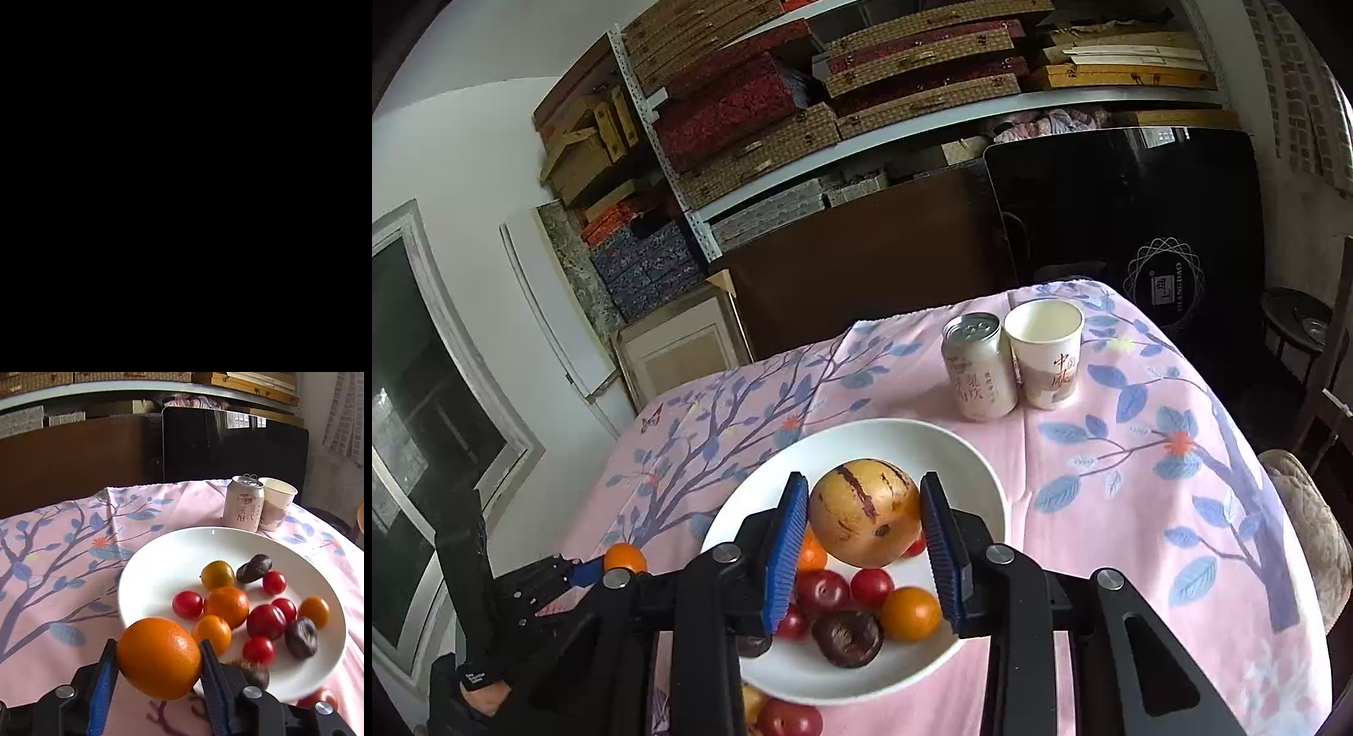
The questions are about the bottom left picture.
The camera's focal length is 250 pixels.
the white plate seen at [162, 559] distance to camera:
30.1 centimeters.
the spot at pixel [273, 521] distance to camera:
42.3 centimeters.
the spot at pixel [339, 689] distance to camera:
18.8 centimeters.
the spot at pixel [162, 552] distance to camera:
30.8 centimeters.
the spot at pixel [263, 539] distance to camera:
34.8 centimeters.
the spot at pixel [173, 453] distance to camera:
102.3 centimeters.
